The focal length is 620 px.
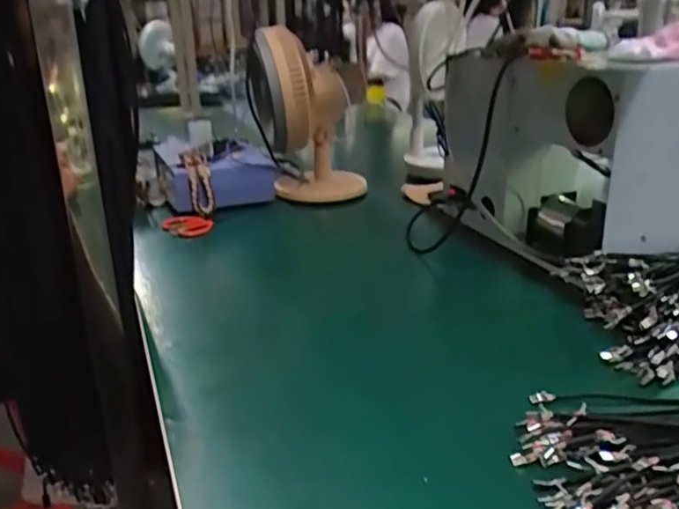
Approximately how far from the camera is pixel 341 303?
3.854 ft

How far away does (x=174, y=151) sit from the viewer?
4.410 feet

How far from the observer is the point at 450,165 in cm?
108.7

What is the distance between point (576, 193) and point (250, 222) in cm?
54.8

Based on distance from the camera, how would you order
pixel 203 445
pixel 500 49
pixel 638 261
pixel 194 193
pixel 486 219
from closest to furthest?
pixel 203 445 → pixel 638 261 → pixel 500 49 → pixel 486 219 → pixel 194 193

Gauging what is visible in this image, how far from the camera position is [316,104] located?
1.119 m

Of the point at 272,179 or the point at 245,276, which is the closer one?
the point at 245,276

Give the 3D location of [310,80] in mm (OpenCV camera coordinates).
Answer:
(-55, -329, 1179)

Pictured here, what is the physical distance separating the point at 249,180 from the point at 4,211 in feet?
1.556

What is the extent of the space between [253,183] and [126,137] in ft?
1.157

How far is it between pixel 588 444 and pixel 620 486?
0.058 m

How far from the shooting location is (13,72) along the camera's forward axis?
0.619 m

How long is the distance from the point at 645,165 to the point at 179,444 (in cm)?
61.9

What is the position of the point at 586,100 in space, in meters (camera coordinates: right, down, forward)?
(0.303, -0.189, 0.780)

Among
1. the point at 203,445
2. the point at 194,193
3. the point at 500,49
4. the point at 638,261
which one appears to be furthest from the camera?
the point at 194,193

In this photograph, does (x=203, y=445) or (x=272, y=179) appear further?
(x=272, y=179)

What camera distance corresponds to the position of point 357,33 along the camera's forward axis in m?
2.739

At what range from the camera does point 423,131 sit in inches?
56.37

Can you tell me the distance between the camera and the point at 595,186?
951 mm

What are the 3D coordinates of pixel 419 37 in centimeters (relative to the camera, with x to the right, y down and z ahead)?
(15.8, -42.9, 124.1)

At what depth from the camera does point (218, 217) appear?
110.5cm

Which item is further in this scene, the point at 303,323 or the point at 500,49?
the point at 303,323

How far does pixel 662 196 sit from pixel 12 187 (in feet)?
2.625
